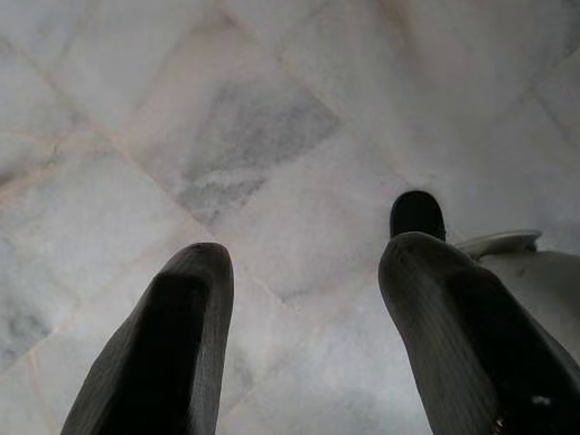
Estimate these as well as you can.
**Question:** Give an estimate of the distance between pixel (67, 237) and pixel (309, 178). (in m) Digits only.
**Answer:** 0.41

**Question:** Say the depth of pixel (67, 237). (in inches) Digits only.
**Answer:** 29

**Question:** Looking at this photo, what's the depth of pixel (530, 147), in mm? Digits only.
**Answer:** 642

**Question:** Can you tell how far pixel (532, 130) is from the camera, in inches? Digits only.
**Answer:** 25

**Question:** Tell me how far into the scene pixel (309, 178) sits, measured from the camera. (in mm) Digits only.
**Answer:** 677

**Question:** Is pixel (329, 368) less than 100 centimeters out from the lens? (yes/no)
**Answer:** Yes.

